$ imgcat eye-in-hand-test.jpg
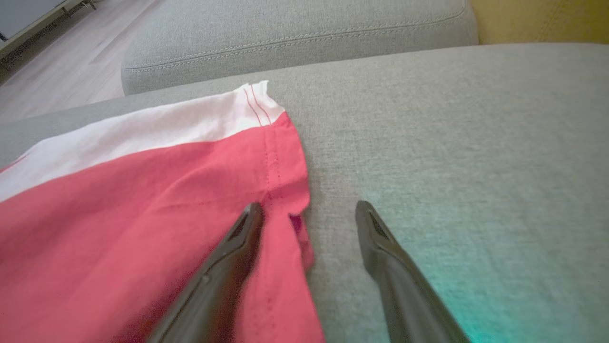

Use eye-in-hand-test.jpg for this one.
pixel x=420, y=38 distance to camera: 29.5 cm
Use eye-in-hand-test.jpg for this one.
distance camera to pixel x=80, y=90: 110.9 cm
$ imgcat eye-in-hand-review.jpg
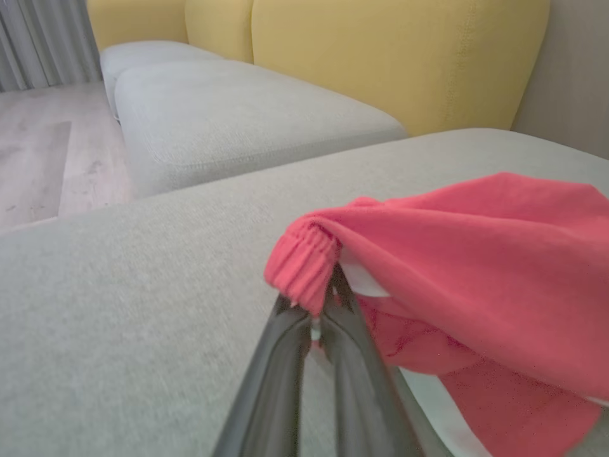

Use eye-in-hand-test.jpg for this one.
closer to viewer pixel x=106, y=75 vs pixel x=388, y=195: pixel x=388, y=195
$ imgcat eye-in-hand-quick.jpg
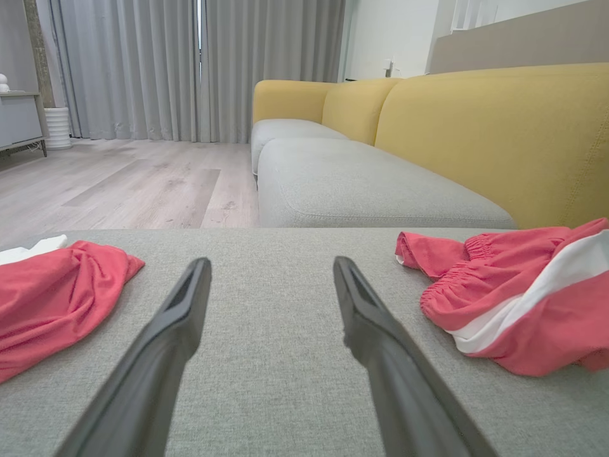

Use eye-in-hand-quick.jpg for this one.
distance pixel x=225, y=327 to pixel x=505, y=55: 154.2 cm
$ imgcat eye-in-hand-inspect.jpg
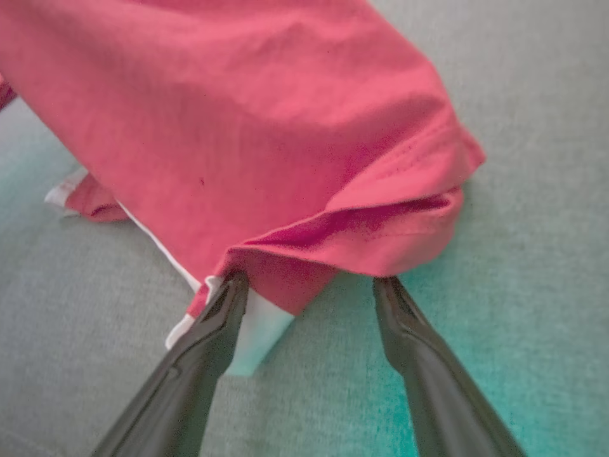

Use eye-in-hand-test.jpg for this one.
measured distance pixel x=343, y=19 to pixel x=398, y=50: 8.1 cm
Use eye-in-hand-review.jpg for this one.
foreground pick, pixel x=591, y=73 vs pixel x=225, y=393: pixel x=225, y=393
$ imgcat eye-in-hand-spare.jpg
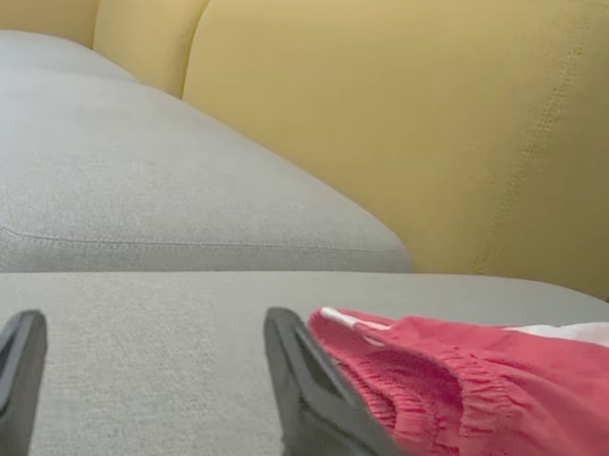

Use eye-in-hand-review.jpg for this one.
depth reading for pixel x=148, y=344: 17.1 cm
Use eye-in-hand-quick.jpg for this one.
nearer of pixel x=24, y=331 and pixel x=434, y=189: pixel x=24, y=331
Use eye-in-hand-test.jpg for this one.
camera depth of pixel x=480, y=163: 10.7 cm
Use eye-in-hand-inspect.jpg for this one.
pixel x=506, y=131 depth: 15.3 cm
